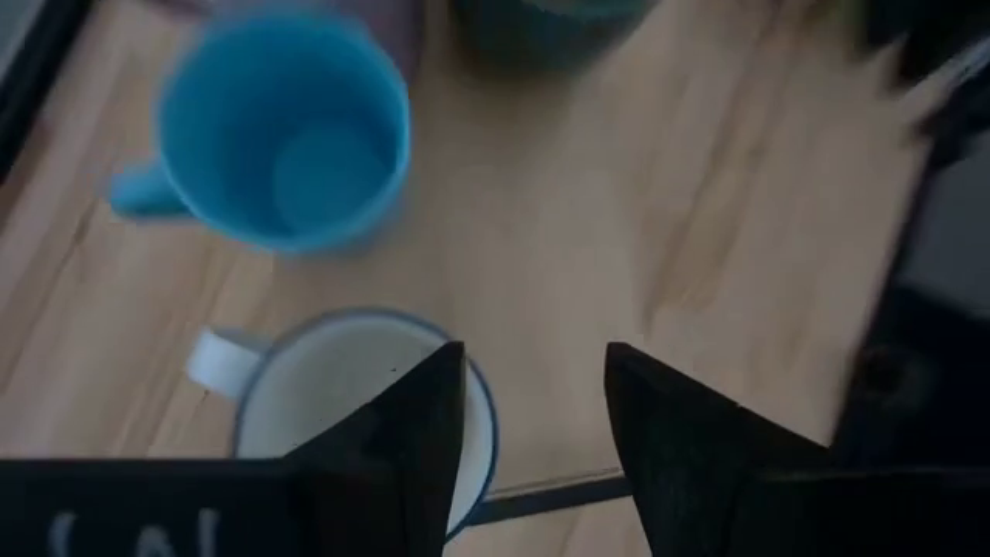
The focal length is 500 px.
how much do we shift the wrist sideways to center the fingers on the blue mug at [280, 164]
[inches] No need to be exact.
5 in to the left
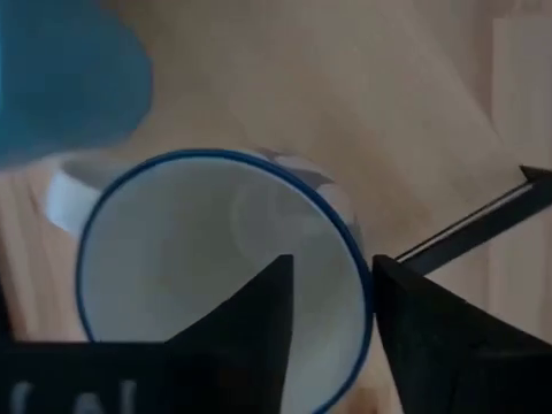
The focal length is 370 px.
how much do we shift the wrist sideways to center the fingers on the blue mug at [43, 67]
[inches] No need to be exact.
4 in to the left
